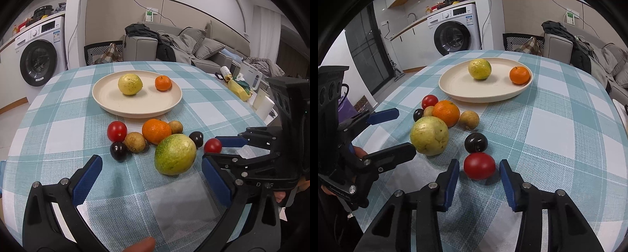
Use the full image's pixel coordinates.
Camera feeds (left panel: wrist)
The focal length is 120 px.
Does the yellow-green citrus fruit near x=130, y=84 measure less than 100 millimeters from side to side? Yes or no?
Yes
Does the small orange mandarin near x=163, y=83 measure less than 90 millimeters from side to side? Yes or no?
Yes
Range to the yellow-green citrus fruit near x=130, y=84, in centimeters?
22.7
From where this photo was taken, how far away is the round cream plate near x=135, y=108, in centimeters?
22.8
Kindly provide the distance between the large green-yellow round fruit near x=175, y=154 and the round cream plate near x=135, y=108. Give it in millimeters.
137
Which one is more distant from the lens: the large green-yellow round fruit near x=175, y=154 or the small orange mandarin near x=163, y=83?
small orange mandarin
